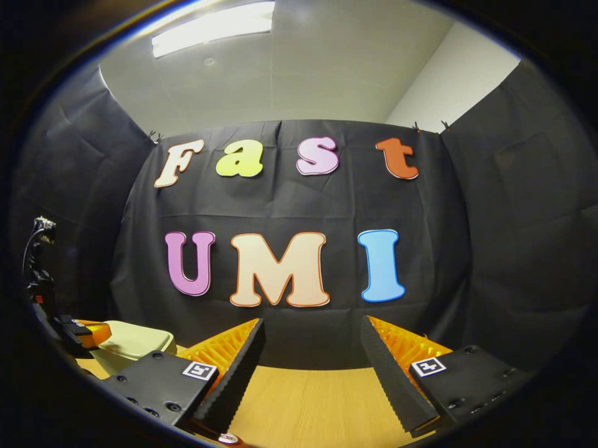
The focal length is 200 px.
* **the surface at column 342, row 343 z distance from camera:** 56.9cm
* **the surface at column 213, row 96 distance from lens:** 174.7cm
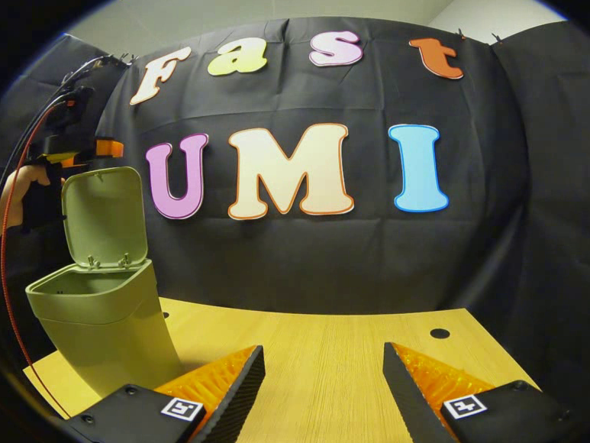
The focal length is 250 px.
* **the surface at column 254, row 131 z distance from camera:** 67.8cm
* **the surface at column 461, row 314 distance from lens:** 57.0cm
